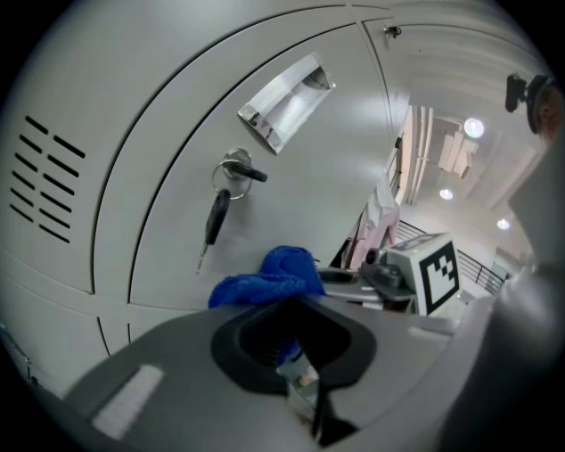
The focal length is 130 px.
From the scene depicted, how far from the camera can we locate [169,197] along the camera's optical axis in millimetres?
68

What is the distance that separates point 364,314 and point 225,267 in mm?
115

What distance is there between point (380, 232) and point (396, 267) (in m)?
0.925

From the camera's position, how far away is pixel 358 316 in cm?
6.0

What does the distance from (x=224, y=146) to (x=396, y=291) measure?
169 mm

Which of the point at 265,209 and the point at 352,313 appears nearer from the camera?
the point at 352,313

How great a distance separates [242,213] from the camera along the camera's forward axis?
0.348 feet

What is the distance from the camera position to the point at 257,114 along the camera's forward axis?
0.251 feet

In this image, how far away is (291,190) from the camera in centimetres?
12.8

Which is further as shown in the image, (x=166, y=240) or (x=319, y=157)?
(x=319, y=157)

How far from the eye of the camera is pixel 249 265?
13.5 centimetres

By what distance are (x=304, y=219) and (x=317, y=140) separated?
8.9cm

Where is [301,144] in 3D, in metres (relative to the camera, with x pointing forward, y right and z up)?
(0.111, 0.017, 0.074)

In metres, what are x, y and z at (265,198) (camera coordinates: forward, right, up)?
(0.113, -0.015, 0.024)

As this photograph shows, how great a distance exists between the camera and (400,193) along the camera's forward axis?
4.039 metres

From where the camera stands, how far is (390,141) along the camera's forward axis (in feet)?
0.774

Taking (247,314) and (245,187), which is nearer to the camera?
(247,314)

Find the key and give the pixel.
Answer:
(216, 220)
